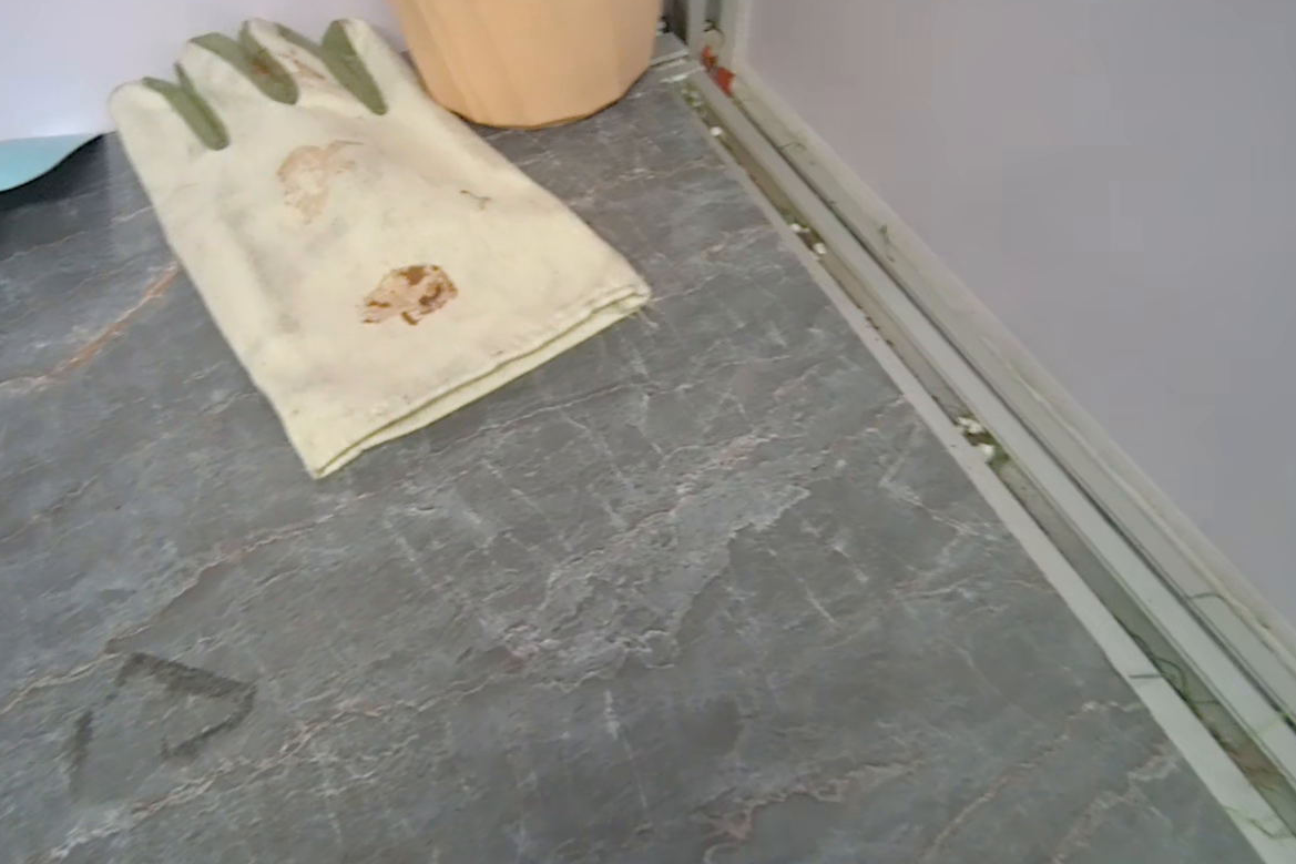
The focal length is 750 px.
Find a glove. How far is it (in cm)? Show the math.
Pixel: (389, 268)
Edges: (206, 304), (477, 136)
Span in pixels = √((477 - 206)² + (304 - 136)²) = 319 px
Physical span ≈ 12.7 cm
Distance = focal length × physical span / span in pixels = 750 × 12.7 / 319 = 29.9 cm
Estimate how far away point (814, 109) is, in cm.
33.8
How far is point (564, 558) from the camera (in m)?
0.218
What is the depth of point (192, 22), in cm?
33.4
